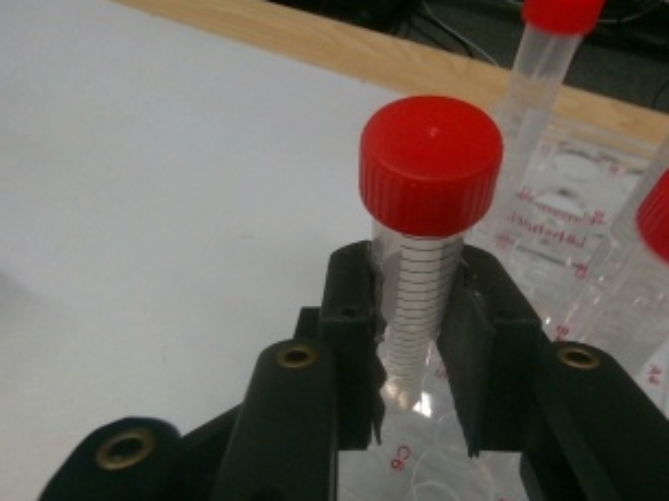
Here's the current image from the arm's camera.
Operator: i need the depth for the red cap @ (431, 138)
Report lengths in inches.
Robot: around 2.2 inches
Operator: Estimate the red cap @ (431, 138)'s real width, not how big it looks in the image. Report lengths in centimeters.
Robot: around 1.6 centimeters
